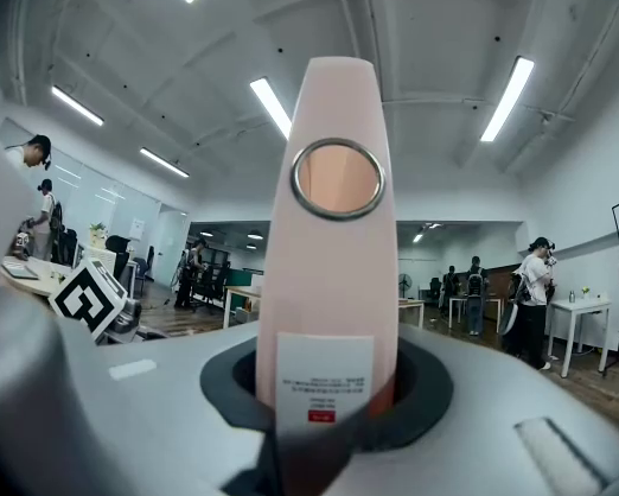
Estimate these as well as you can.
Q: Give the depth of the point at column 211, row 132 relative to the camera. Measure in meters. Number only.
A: 3.273
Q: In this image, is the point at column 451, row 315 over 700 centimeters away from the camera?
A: Nope
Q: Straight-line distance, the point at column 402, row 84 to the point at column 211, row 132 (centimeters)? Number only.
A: 382.8
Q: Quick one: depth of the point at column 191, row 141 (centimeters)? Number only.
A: 360.1
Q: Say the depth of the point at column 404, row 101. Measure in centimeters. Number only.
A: 135.5
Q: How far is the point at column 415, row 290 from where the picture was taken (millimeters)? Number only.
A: 4813
